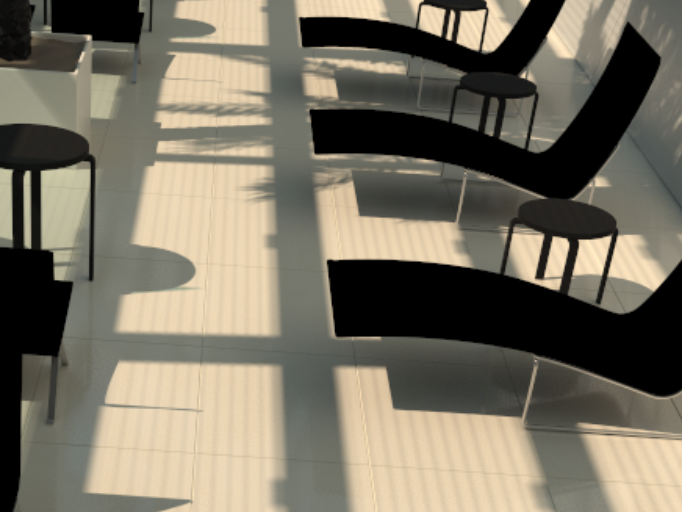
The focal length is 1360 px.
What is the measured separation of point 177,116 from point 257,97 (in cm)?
89

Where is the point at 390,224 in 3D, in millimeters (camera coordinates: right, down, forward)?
(315, -186, 9329)

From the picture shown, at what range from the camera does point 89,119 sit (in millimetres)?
10561

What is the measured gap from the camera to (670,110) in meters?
11.0

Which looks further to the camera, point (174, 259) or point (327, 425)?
point (174, 259)

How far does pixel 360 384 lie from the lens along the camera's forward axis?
716 centimetres

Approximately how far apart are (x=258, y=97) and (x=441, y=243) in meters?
3.13

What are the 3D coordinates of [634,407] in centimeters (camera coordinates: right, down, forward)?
(151, 79, 724)

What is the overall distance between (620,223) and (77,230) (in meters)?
3.67

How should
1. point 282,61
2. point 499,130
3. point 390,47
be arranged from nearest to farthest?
point 499,130 < point 390,47 < point 282,61

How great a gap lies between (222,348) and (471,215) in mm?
2792

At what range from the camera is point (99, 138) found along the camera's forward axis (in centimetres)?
1038

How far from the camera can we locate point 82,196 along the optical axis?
9.26 meters

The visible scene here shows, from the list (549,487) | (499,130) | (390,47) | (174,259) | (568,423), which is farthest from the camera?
(390,47)

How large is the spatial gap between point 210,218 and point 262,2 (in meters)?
6.05

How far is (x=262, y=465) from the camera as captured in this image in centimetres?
629

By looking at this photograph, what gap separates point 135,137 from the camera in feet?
34.4

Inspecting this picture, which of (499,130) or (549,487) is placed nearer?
(549,487)

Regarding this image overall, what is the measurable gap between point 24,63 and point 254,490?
4753 mm

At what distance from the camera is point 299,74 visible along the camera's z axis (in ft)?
40.8

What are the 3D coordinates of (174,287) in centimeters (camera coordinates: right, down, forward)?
(-96, 17, 806)

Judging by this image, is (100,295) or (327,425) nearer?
(327,425)

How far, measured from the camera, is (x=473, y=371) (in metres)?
7.44
